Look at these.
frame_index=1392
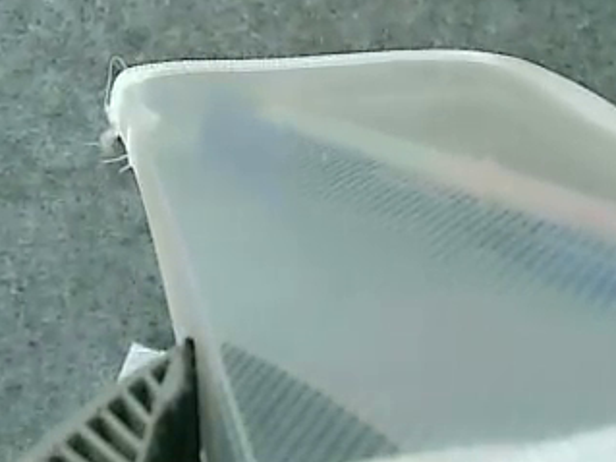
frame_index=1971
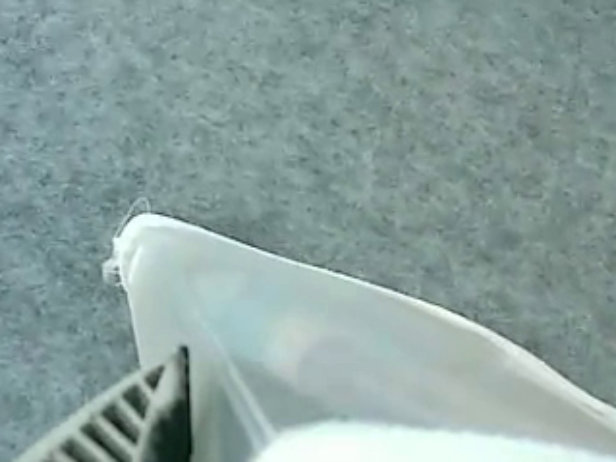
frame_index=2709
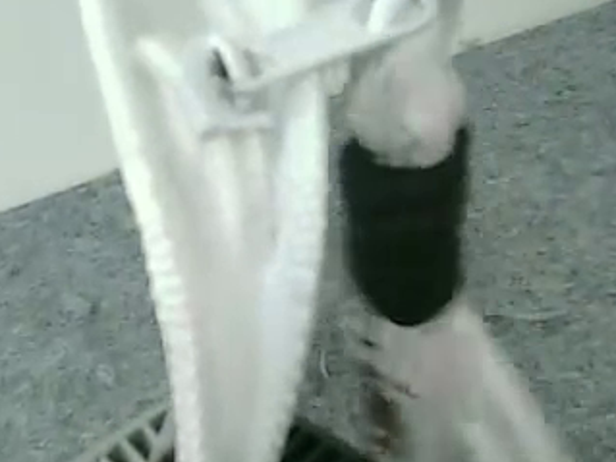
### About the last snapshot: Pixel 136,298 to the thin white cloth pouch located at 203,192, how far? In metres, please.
approx. 0.201 metres

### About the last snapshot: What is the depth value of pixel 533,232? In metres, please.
approx. 0.295 metres

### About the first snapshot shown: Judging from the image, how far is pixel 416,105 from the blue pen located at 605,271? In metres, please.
approx. 0.072 metres

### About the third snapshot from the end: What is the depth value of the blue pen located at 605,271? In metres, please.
approx. 0.236 metres

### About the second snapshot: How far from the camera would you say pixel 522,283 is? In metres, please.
approx. 0.301 metres

